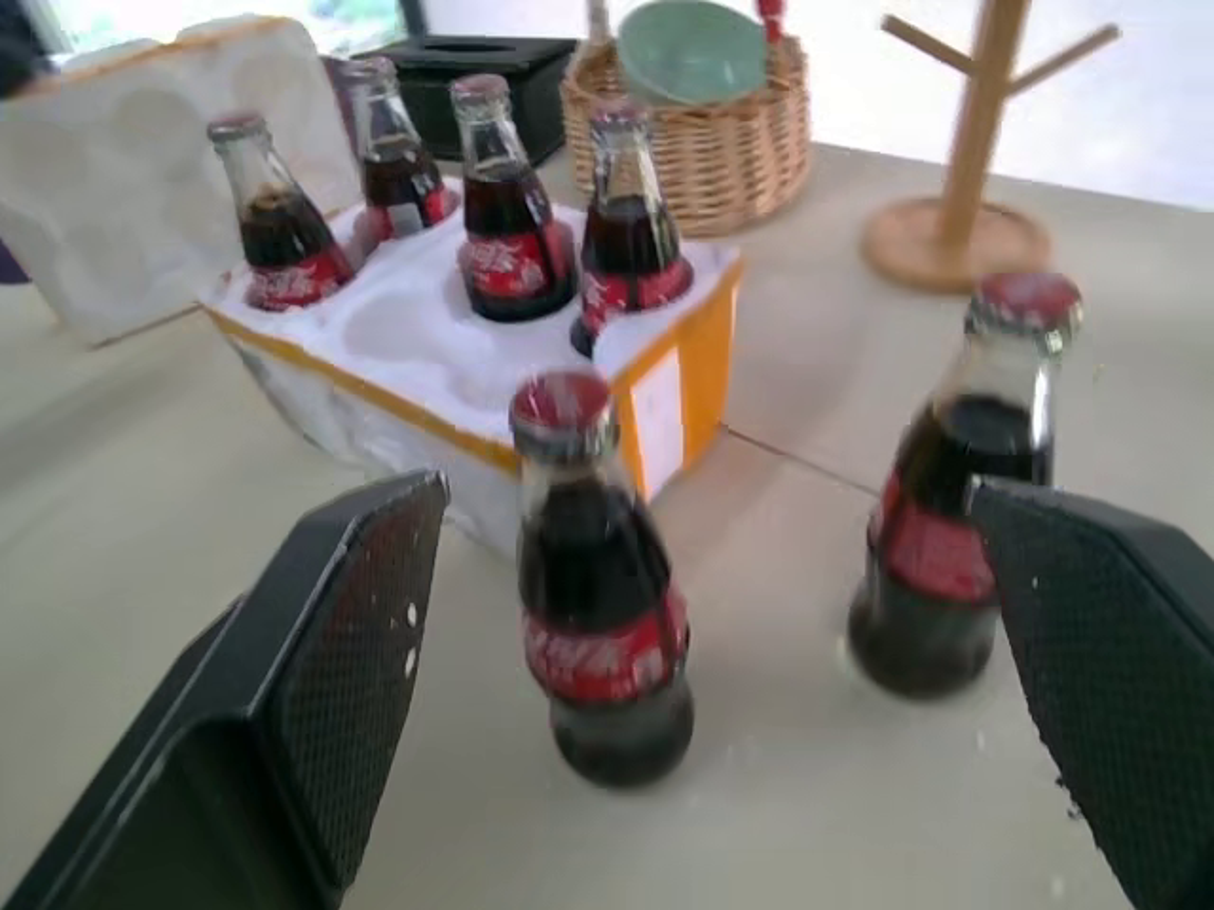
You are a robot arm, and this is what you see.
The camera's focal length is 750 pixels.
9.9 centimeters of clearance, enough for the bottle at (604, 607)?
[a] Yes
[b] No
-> a
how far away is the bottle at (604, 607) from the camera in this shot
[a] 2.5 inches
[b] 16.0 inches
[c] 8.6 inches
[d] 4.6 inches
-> c
